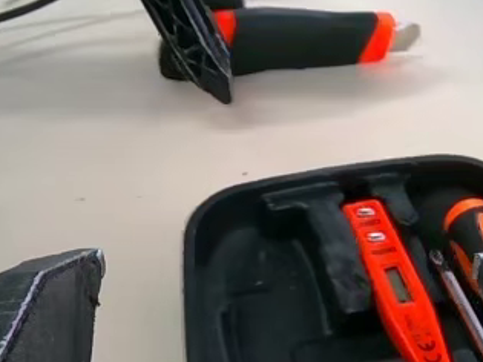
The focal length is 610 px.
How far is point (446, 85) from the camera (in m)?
0.350
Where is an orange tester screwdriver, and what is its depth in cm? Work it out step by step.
Position in the image: (408, 316)
Opposite edges: (388, 332), (436, 311)
Apparent size = sqrt((436 - 388)**2 + (332 - 311)**2) = 52 px
Physical size ~ 1.8 cm
Distance = focal length * physical size / apparent size = 610 * 1.8 / 52 = 21.1 cm
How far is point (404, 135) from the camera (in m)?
0.317
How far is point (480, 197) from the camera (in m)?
0.256
